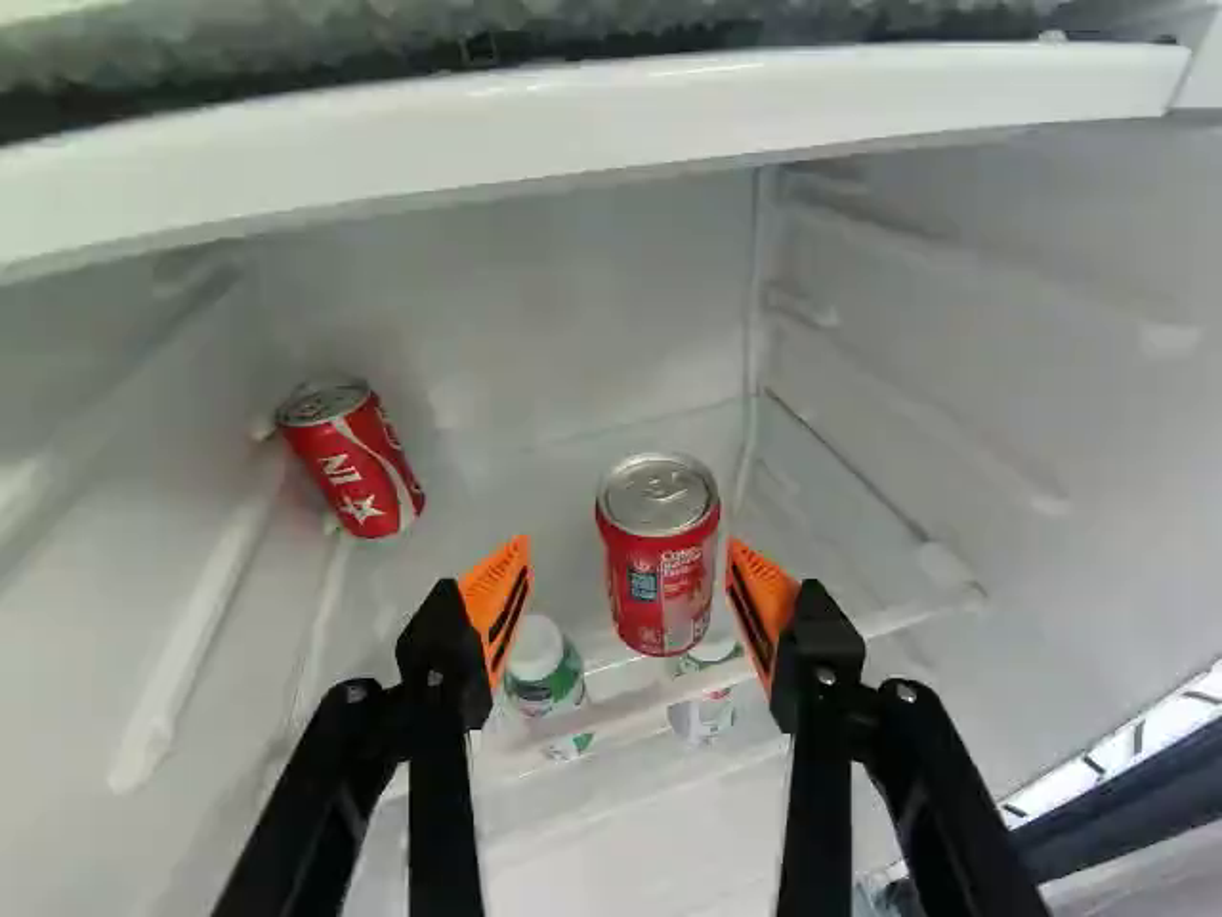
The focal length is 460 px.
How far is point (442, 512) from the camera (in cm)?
43.7
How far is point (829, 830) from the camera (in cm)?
8.7
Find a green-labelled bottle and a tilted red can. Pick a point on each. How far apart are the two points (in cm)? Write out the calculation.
Green-labelled bottle: at (541, 669), depth ≈ 29.5 cm
Tilted red can: at (354, 459), depth ≈ 28.8 cm
Offset across the image ≈ 18.0 cm
Depth offset = 29.5 − 28.8 = 0.7 cm
Straight-line distance = √(offset across the image² + depth offset²) = √(18.0² + 0.7²) = 18.0 cm
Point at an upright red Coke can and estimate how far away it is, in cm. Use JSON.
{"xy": [661, 574], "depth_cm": 20.0}
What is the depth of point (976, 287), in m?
0.224
